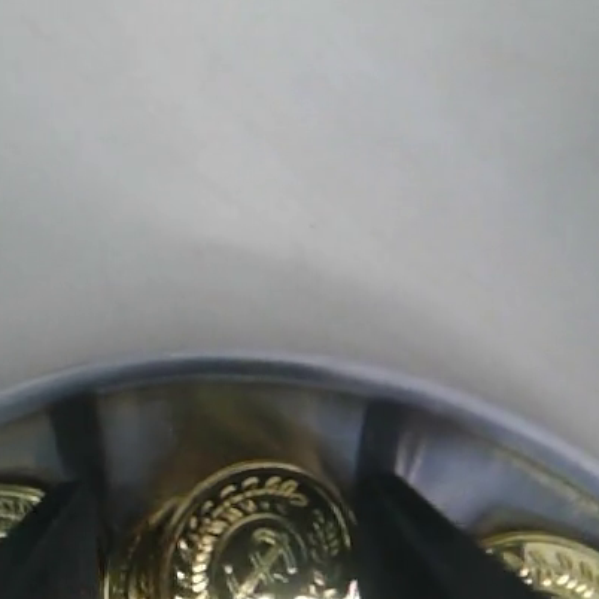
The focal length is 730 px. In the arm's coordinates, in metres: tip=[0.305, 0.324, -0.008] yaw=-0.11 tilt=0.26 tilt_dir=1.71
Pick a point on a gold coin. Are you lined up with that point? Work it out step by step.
Gold coin: pixel (248, 572)
Going straight down, the gripper lands at: (224, 535)
Gap right in the image ≈ 0.004 m
Gap up in the image ≈ -0.003 m
Image right, in the arm's axes = (cos(yaw), sin(yaw)) = (cos(-0.11), sin(-0.11)) = (0.994, -0.110)
Image up, in the arm's axes = (-sin(yaw), cos(yaw)) = (0.110, 0.994)
Move = gap right · image right + gap up · image up = 0.004 · (0.994, -0.110) + (-0.003) · (0.110, 0.994) = (0.004, -0.003) m
Goal = tip + move = (0.305, 0.324) + (0.004, -0.003) = (0.309, 0.321) m
Distance to move = √(0.004² + (-0.003)²) = 0.005 m
Lined up (within 0.02 m)? 0.005 < 0.02, so yes
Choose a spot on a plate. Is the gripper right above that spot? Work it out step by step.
Plate: pixel (189, 368)
Going straight down, the gripper lands at: (224, 535)
Gap right in the image ≈ -0.007 m
Gap up in the image ≈ 0.026 m
Image right, in the arm's axes = (cos(yaw), sin(yaw)) = (cos(-0.11), sin(-0.11)) = (0.994, -0.110)
Image up, in the arm's axes = (-sin(yaw), cos(yaw)) = (0.110, 0.994)
Move = gap right · image right + gap up · image up = -0.007 · (0.994, -0.110) + 0.026 · (0.110, 0.994) = (-0.004, 0.027) m
Goal = tip + move = (0.305, 0.324) + (-0.004, 0.027) = (0.301, 0.351) m
Distance to move = √((-0.004)² + 0.027²) = 0.027 m
Lined up (within 0.02 m)? 0.027 ≥ 0.02, so no
